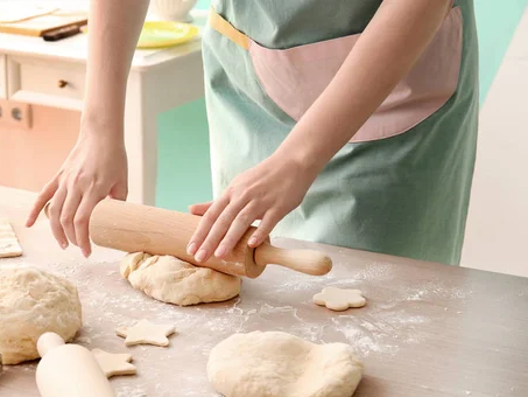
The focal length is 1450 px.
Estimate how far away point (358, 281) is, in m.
1.84
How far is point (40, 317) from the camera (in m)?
1.65
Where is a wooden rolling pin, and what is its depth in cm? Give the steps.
Location: (177, 236)
Edge pixels: (44, 210), (329, 269)
Span in the image = √((329 − 44)² + (269 − 210)²) = 291 px
Actual span ≈ 36.6 cm
Distance = focal length × actual span ÷ span in the image = 1450 × 36.6 ÷ 291 = 182.4 cm
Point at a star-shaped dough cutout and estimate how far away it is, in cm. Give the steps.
Location: (146, 334)
Edge pixels: (115, 333), (175, 331)
Span in the image = √((175 − 115)² + (333 − 331)²) = 60 px
Actual span ≈ 6.9 cm
Distance = focal length × actual span ÷ span in the image = 1450 × 6.9 ÷ 60 = 166.8 cm
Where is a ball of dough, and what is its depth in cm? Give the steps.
Location: (283, 371)
Edge pixels: (208, 364), (360, 377)
Span in the image = √((360 − 208)² + (377 − 364)²) = 153 px
Actual span ≈ 16.5 cm
Distance = focal length × actual span ÷ span in the image = 1450 × 16.5 ÷ 153 = 156.4 cm
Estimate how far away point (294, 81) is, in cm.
204.7
